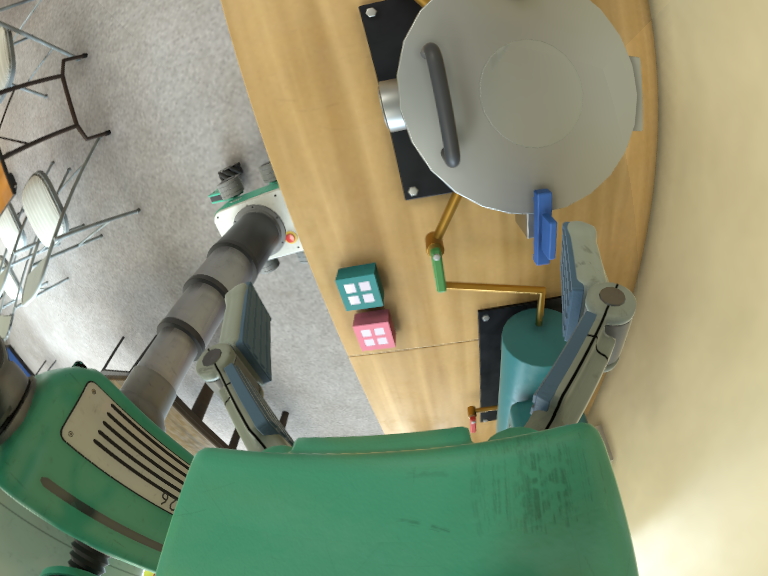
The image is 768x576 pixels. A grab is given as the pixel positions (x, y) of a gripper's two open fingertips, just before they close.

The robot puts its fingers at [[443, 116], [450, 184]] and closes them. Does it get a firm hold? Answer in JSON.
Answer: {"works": false, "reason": "finger_hits_object"}

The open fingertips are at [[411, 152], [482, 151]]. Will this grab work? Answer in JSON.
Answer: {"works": true}

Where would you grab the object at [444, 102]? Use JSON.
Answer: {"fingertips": [[418, 107], [460, 100]]}

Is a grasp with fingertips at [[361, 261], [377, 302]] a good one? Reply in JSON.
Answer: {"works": true}

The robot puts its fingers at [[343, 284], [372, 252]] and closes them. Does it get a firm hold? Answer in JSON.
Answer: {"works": false, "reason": "finger_hits_object"}

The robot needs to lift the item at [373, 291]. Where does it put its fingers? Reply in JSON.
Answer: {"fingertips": [[332, 268], [382, 269]]}

